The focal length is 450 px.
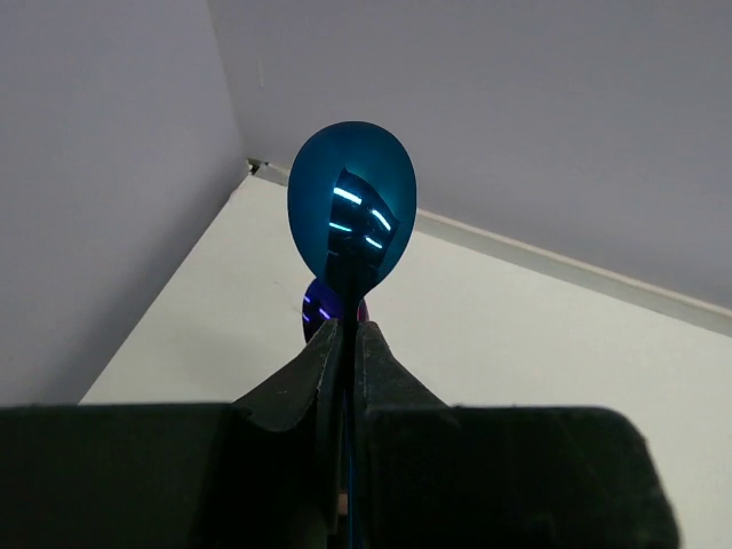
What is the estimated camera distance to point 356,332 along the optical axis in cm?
13.3

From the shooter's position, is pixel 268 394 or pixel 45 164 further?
pixel 45 164

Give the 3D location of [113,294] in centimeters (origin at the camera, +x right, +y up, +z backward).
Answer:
(-22.6, -1.2, -39.2)

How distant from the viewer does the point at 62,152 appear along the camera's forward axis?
298 mm

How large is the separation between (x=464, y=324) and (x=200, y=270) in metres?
0.256

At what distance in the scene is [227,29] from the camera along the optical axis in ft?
1.323

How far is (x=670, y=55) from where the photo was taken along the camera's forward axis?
0.294 metres

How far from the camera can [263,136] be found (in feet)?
1.648

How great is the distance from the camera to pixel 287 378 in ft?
0.311

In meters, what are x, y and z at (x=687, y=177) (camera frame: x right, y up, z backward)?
(0.257, 0.083, -0.357)

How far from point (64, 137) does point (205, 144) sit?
0.162 meters

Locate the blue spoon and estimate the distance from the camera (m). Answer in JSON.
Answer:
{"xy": [351, 199], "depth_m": 0.130}

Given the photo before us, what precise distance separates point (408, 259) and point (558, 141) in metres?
0.172

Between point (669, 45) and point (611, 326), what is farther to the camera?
point (611, 326)

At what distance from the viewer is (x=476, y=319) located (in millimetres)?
420

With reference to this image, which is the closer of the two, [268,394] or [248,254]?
[268,394]

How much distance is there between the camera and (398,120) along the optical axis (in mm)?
421

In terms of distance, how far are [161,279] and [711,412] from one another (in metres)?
0.520
